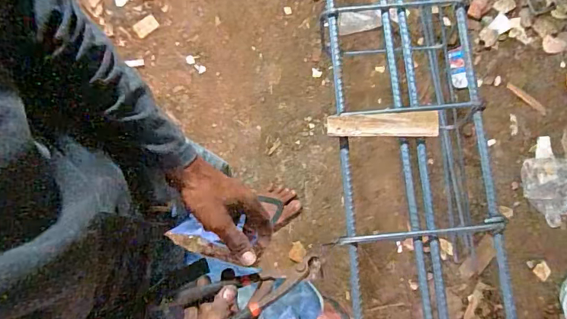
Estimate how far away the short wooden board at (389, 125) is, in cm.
55.7
